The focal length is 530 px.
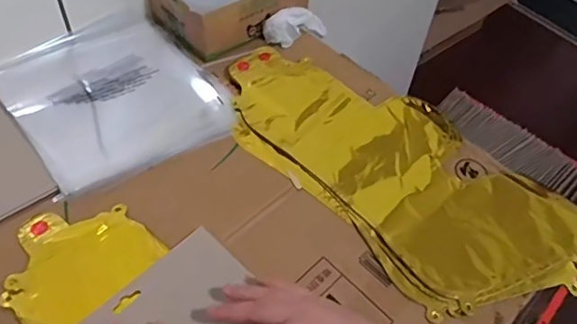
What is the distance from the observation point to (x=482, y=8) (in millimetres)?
1741

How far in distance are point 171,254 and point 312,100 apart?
25.6 cm

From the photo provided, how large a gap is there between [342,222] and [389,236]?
5.0cm

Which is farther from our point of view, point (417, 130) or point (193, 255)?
point (417, 130)

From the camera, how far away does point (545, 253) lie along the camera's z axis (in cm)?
54.9

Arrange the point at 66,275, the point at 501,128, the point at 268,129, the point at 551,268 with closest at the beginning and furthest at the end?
the point at 66,275, the point at 551,268, the point at 268,129, the point at 501,128

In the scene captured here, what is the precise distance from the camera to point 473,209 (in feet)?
1.849

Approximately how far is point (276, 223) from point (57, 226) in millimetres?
214

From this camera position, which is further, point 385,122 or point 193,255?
point 385,122

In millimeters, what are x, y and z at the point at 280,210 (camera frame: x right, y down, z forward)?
(-8, 52, 566)

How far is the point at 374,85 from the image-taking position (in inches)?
26.94

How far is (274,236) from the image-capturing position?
542 millimetres

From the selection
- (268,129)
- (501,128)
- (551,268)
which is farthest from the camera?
(501,128)

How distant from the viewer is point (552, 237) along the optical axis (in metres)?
0.561

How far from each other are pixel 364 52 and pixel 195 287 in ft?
4.004

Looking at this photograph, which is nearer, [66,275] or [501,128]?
[66,275]

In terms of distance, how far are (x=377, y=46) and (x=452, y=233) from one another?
3.629ft

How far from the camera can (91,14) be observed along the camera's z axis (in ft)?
2.258

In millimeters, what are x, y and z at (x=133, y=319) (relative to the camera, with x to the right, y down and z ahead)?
(-136, 138, 471)

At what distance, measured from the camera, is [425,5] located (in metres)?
1.433

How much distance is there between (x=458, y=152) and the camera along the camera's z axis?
2.054ft

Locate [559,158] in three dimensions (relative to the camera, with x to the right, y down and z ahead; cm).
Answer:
(51.5, -0.7, 98.5)

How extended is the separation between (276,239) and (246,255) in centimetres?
3.4
